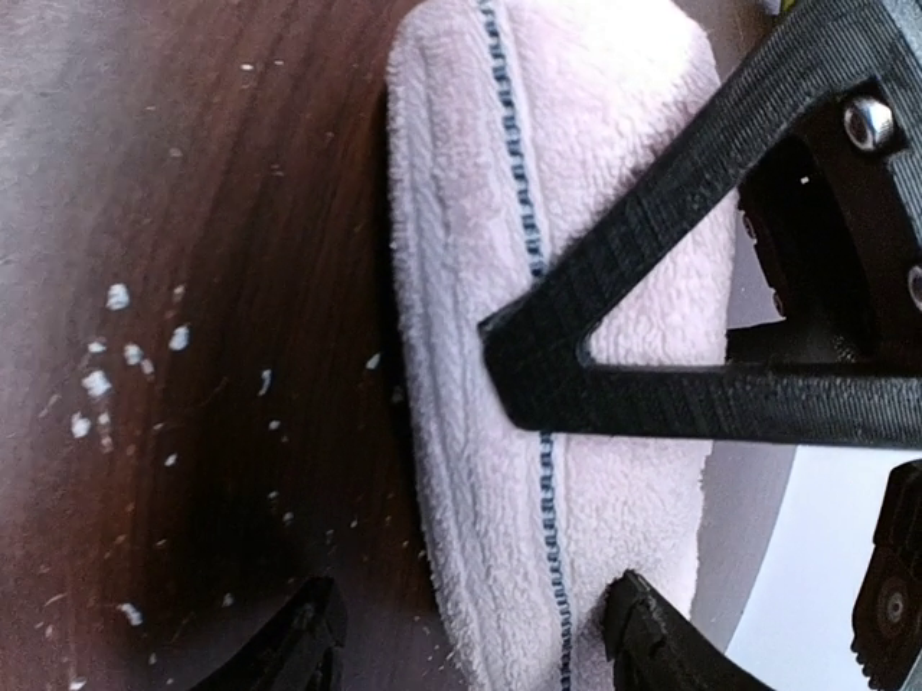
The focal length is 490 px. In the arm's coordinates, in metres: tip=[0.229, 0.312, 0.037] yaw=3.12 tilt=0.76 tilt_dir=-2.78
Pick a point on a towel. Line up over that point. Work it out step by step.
Towel: at (533, 107)
Spot straight below the gripper: (470, 600)
Offset right in the picture ≈ -0.002 m
Offset up in the picture ≈ 0.091 m
Picture right, in the arm's axes = (cos(yaw), sin(yaw)) = (cos(3.12), sin(3.12)) = (-1.000, 0.022)
Picture up, in the arm's axes = (-sin(yaw), cos(yaw)) = (-0.022, -1.000)
Move = offset right * picture right + offset up * picture up = -0.002 * (-1.000, 0.022) + 0.091 * (-0.022, -1.000) = (0.000, -0.091) m
Goal = tip + move = (0.229, 0.312) + (0.000, -0.091) = (0.229, 0.221) m
Length of the move = sqrt(0.000^2 + (-0.091)^2) = 0.091 m
Lined up to begin with (within 0.02 m)? 0.091 >= 0.02, so no
